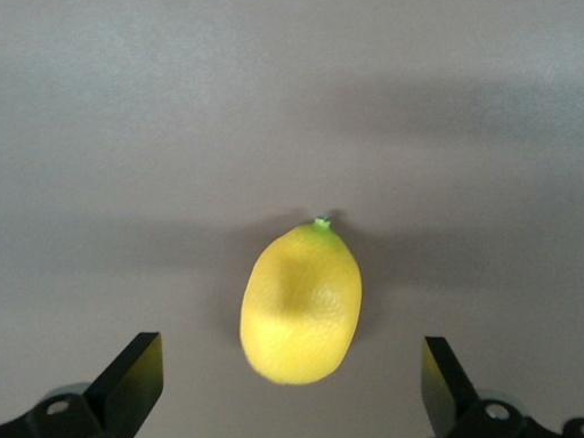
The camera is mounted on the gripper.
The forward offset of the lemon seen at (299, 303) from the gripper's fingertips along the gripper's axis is 5 cm.
